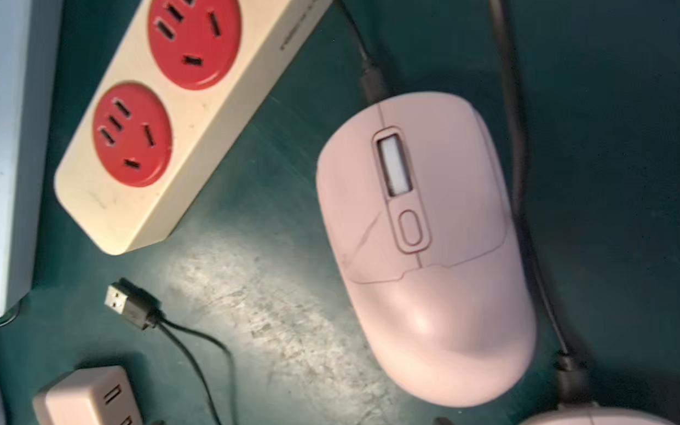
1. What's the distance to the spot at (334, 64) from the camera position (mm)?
Somewhere near 149 millimetres.
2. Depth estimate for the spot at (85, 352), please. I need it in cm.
19.6 centimetres.
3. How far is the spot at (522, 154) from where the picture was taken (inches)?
I'd say 5.5 inches.
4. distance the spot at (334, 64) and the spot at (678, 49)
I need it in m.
~0.106 metres
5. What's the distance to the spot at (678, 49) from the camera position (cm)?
Depth: 13.0 centimetres.
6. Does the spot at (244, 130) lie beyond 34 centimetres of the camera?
no
